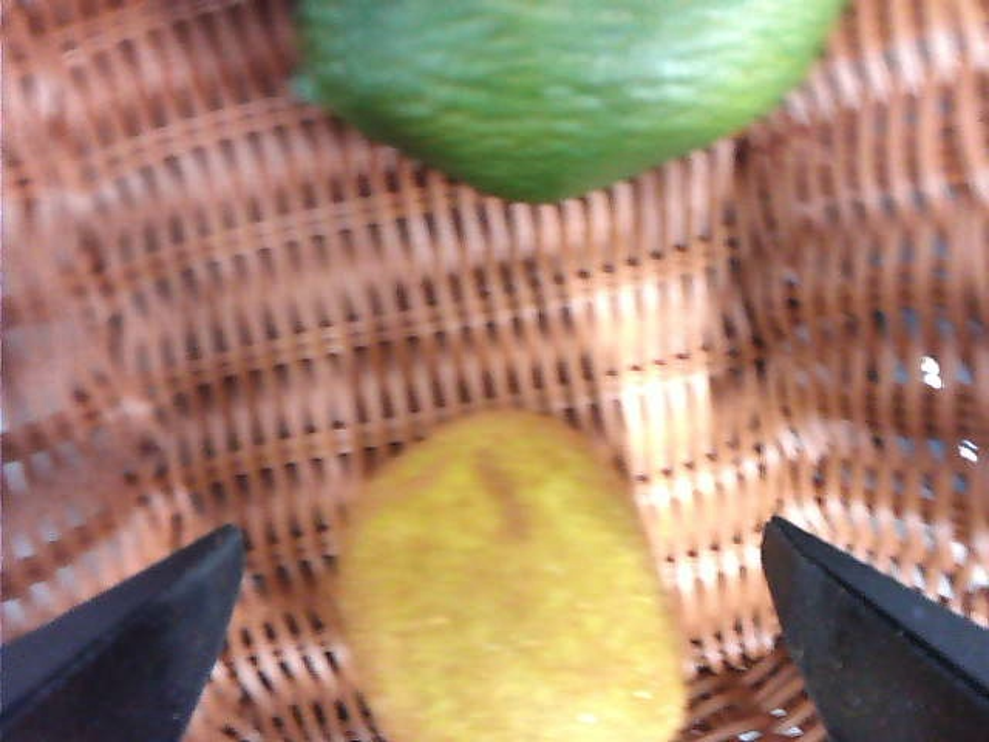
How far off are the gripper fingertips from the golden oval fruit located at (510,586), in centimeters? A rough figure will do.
2 centimeters

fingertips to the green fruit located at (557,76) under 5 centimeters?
No

